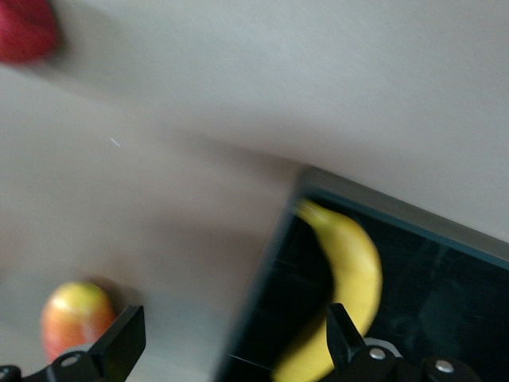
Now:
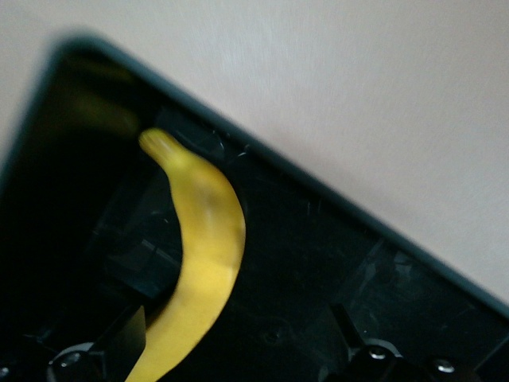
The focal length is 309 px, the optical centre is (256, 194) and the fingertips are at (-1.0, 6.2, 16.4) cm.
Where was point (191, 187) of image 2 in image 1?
[335, 236]
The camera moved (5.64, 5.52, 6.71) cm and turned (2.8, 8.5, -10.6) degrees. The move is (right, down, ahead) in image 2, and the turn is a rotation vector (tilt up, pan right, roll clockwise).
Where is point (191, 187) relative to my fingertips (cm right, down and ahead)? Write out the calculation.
Match in image 1: (335, 236)
Lens distortion: small
With the camera's turn undone = (335, 236) rotated by (-2.8, -8.5, 10.6) degrees = (278, 260)
Disparity in x = 278 − 191 = 87 px
Pixels from centre = 278 − 256 = 22 px
Depth = (focal length × move right − pixels from centre × move ahead) / disparity = (309 × 5.64 − 22 × 6.71) / 87 = (1742.76 − 147.62) / 87 = 1595.14 / 87 = 18.3 cm
Right of the camera = (x − centre x) × depth / focal length = (191 − 256) × 18.3 / 309 = -3.8 cm
Down from the camera = (y − centre y) × depth / focal length = (187 − 194) × 18.3 / 309 = -0.4 cm
From the fingertips = (right, down, depth) − fingertips = (-3.8, -0.4, 18.3) − (-1.0, 6.2, 16.4) = (-2.8, -6.6, 1.9) cm
Would the fingertips close on that exact spot? no
